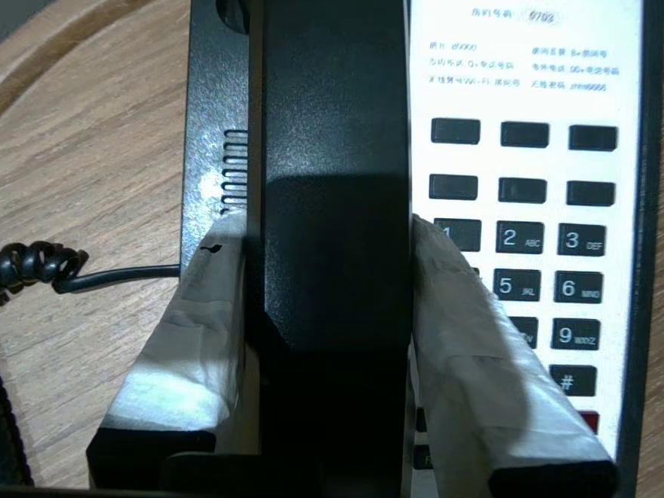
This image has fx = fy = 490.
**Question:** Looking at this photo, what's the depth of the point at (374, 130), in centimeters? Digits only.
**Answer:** 9.5

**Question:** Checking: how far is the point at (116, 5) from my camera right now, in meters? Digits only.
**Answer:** 0.190

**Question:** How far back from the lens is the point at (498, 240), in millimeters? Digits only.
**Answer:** 156

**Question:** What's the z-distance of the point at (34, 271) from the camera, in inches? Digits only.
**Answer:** 6.8

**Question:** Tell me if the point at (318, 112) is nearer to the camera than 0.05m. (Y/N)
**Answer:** N

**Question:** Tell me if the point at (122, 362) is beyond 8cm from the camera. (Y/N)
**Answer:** Y

